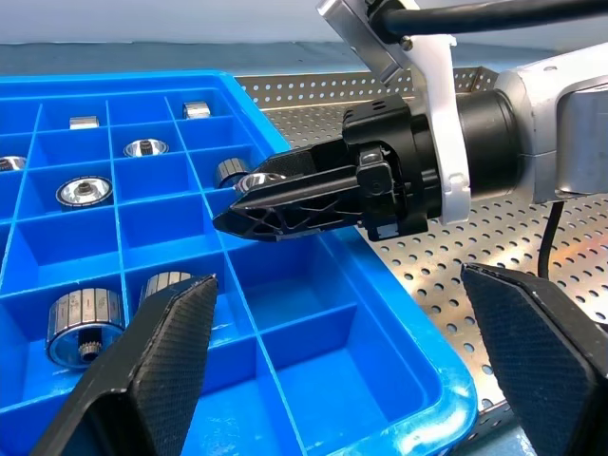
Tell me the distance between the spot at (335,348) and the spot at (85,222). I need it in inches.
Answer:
6.2 inches.
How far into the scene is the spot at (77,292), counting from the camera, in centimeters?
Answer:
17.6 centimeters.
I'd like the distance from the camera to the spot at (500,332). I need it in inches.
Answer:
3.4 inches.
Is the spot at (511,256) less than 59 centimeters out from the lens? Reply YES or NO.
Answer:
YES.
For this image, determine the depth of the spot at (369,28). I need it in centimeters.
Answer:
13.3 centimeters.
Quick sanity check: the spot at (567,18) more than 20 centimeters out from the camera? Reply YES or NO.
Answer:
NO.
